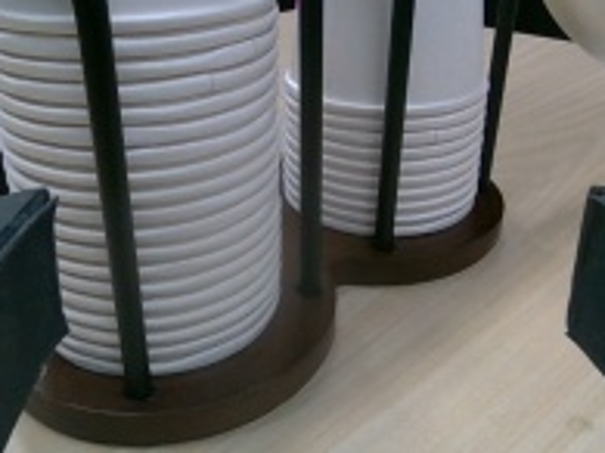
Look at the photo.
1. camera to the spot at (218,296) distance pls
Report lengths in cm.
The depth is 17.8 centimeters.
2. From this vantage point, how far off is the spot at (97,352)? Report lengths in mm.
It's about 177 millimeters away.
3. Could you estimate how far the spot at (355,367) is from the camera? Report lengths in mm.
204 millimeters or so.
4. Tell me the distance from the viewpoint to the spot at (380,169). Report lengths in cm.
It's roughly 22.4 centimeters from the lens.
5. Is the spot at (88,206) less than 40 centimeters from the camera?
Yes.
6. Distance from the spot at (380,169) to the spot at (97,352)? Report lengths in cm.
Close to 10.6 centimeters.
